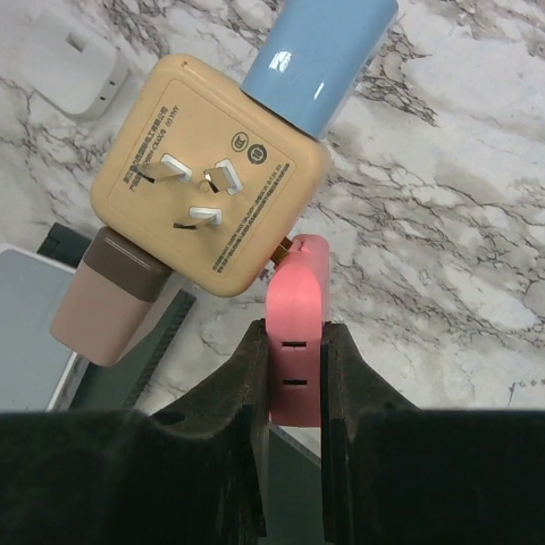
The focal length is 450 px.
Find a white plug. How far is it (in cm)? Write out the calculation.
Pixel: (77, 70)
Edge pixels: (47, 99), (94, 32)
Apparent size = √((94 − 47)² + (99 − 32)²) = 82 px
Actual size ≈ 5.6 cm
Depth = focal length × actual size / apparent size = 450 × 5.6 / 82 = 30.7 cm
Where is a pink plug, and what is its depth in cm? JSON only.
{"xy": [296, 295], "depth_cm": 12.6}
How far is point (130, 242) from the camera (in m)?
0.139
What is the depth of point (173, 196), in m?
0.129
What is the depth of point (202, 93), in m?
0.122
